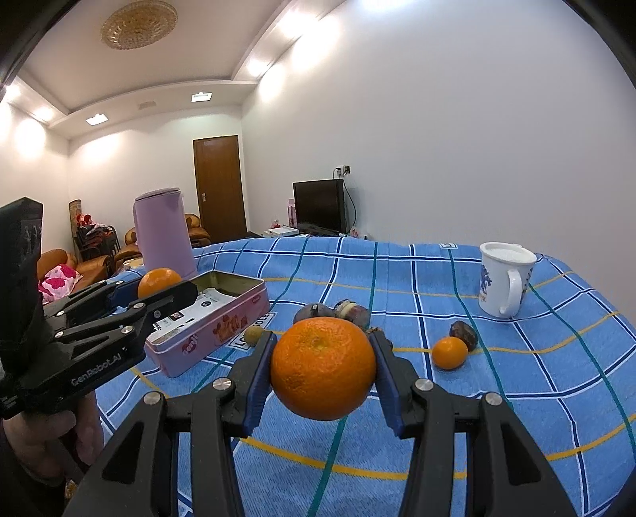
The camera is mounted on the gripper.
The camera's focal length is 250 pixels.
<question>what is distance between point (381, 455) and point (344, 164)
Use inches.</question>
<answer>80.4 in</answer>
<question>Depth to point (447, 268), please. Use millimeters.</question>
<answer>410 mm</answer>
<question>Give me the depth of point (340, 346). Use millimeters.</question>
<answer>91 mm</answer>
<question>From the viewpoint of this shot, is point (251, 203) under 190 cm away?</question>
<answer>no</answer>
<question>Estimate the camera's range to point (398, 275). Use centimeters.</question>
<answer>43.7 cm</answer>
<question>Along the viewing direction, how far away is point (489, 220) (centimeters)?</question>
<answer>104.2 cm</answer>
